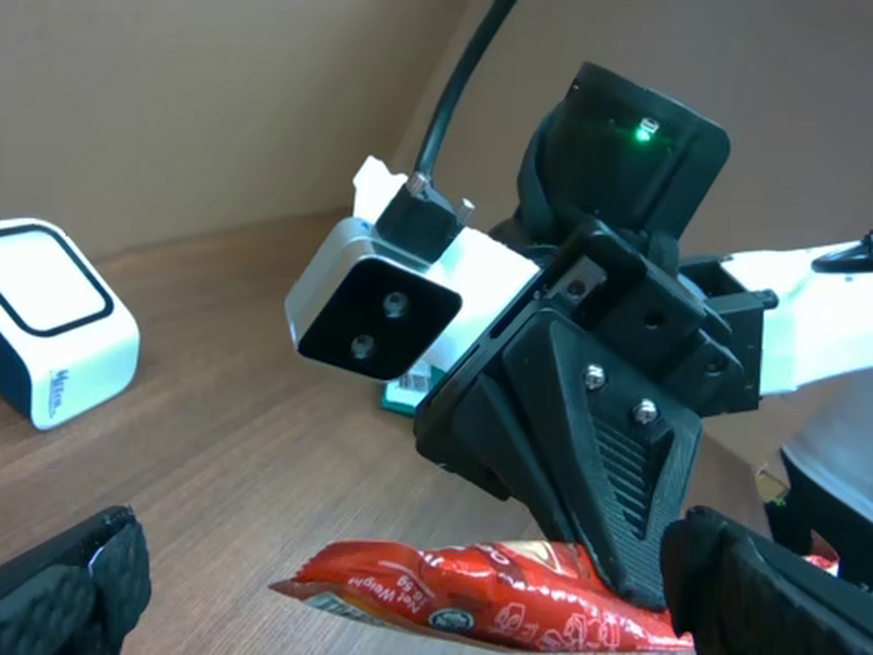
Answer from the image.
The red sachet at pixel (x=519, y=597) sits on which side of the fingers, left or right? My answer: right.
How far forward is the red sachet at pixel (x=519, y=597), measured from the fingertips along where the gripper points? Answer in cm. Something like 0.7 centimetres.
